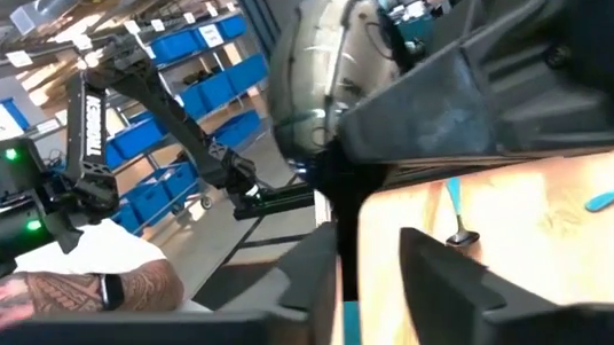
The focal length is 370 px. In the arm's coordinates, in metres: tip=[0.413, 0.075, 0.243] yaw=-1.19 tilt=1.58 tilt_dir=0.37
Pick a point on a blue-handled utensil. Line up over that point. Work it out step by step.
Blue-handled utensil: pixel (607, 197)
Going straight down, the gripper lands at: (372, 233)
Offset right in the picture ~ 0.220 m
Offset up in the picture ~ 0.285 m
Picture right, in the arm's axes = (cos(yaw), sin(yaw)) = (cos(-1.19), sin(-1.19)) = (0.372, -0.928)
Picture up, in the arm's axes = (-sin(yaw), cos(yaw)) = (0.928, 0.372)
Move = offset right * picture right + offset up * picture up = 0.220 * (0.372, -0.928) + 0.285 * (0.928, 0.372) = (0.346, -0.098) m
Target = tip + move = (0.413, 0.075) + (0.346, -0.098) = (0.759, -0.023) m
Distance to move = sqrt(0.346**2 + (-0.098)**2) = 0.360 m
Lined up before the move (within 0.02 m)? 0.360 >= 0.02, so no
